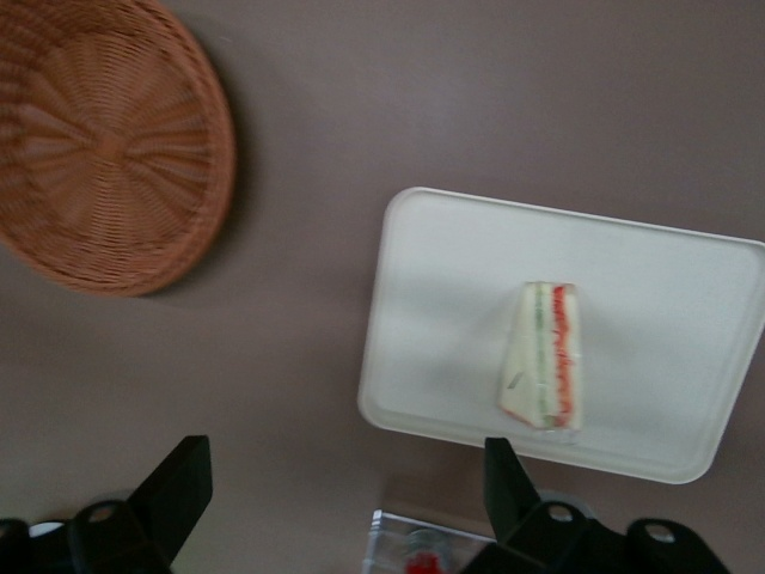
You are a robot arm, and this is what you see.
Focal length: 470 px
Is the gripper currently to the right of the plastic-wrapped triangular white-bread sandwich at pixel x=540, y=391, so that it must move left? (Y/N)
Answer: N
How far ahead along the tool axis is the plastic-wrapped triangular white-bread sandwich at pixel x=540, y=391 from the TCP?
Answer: 29.2 cm
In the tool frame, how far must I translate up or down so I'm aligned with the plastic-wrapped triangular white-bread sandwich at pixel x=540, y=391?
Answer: down: 9.7 cm
